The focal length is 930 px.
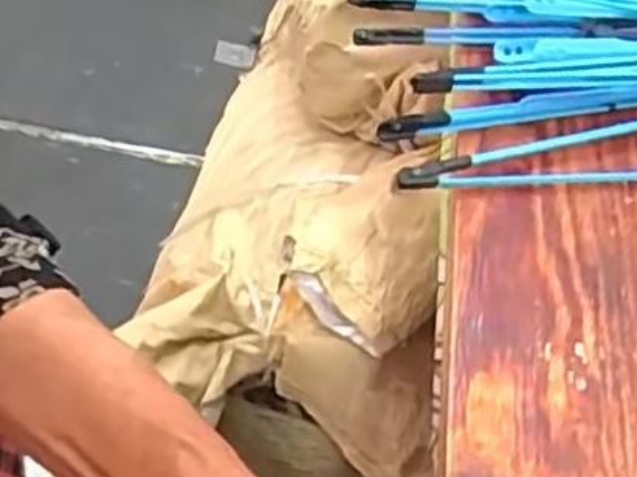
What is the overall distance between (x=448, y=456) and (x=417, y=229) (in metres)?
0.339

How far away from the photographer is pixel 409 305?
671 millimetres

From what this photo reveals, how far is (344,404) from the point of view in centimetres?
75.8

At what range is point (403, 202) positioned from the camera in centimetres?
71.0

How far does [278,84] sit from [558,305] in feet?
2.645

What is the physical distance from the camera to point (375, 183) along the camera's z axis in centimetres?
72.7

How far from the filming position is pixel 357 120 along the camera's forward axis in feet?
2.982

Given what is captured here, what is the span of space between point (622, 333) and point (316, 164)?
54.4cm

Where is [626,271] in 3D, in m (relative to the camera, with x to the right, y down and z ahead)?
(0.135, 0.013, 0.417)

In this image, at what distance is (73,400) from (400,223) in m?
0.387

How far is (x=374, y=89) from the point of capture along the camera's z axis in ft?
2.849

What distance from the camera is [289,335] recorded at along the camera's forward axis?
0.794 meters

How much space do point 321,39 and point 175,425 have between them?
59.9 cm

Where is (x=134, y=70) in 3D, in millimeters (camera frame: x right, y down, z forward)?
(-280, -256, 1387)

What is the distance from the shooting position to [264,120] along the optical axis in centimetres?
107.9

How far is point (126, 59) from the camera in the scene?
1.389 meters

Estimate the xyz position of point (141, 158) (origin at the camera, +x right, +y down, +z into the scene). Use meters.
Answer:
(-0.250, -0.115, 1.311)

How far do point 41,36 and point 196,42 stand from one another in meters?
0.237
